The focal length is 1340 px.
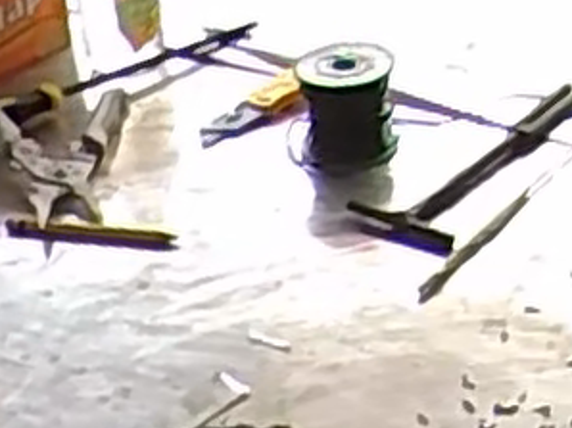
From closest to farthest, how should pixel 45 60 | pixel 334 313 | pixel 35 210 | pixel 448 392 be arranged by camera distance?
pixel 448 392, pixel 334 313, pixel 35 210, pixel 45 60

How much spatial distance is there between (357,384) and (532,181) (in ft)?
0.849

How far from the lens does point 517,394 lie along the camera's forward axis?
0.702m

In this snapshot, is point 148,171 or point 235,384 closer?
point 235,384

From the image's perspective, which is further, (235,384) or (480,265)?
(480,265)

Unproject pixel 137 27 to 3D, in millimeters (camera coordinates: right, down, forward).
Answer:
(-120, -151, 1081)

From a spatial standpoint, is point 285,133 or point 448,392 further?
point 285,133

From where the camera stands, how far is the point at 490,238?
2.761ft

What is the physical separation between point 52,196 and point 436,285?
288mm

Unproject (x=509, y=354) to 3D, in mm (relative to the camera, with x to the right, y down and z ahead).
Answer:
(123, 77, 736)

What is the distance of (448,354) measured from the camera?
29.25 inches

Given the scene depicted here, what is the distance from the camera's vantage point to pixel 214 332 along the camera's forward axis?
790mm

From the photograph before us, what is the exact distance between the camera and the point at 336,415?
2.321 feet

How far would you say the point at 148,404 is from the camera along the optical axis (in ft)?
2.389

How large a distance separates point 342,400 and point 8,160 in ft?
1.188

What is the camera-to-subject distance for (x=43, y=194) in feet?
3.003

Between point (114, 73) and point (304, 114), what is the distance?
207 mm

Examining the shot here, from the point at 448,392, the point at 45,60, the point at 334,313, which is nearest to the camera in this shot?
the point at 448,392

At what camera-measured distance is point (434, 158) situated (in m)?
0.980

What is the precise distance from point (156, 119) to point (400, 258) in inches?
12.07

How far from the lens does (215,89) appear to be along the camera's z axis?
113.1 centimetres

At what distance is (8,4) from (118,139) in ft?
0.574

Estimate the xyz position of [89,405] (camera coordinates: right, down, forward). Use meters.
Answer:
(-0.106, 0.104, 0.731)
